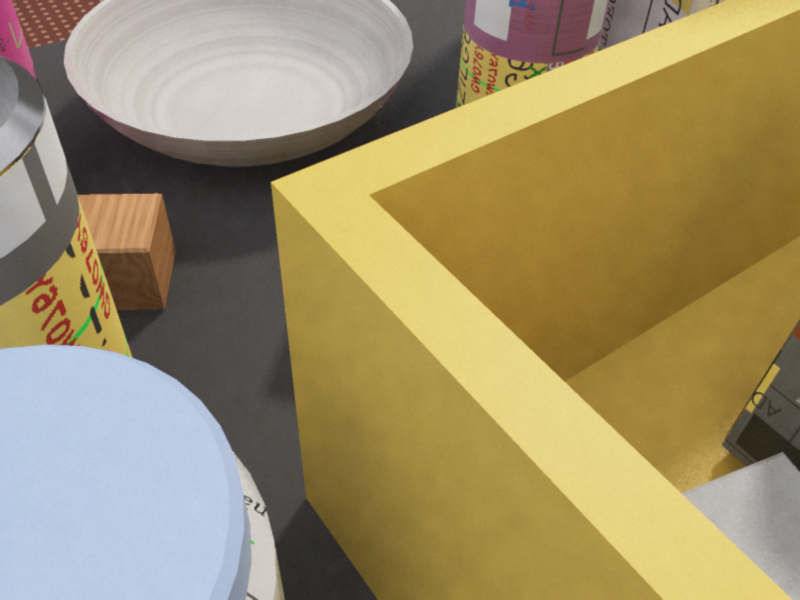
the bowl seen at x=238, y=73 distance to camera (cm) ... 39.5
far object the surface at x=666, y=356 vs the surface at x=267, y=182 ... surface at x=267, y=182
distance the surface at x=522, y=317 to the cube seen at x=132, y=247 (cm) ... 13.4
more remote of the surface at x=85, y=0 and the surface at x=621, y=390 ... surface at x=85, y=0
additional distance the surface at x=405, y=147 beyond the surface at x=499, y=464 (cm) ... 4.0
lens-to-cube seen at x=132, y=247 distance (cm) ... 27.2
the surface at x=522, y=317 z distance from camera (cm) ... 22.5
